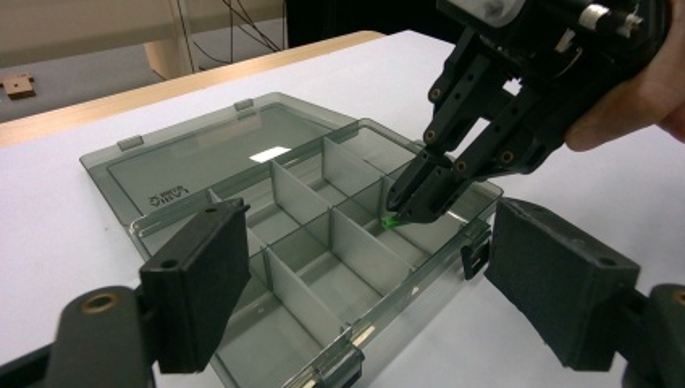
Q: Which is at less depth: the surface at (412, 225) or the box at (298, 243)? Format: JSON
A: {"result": "box at (298, 243)"}
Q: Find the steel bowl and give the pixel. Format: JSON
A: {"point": null}
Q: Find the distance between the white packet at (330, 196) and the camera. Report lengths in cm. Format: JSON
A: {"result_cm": null}
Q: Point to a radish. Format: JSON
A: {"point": null}
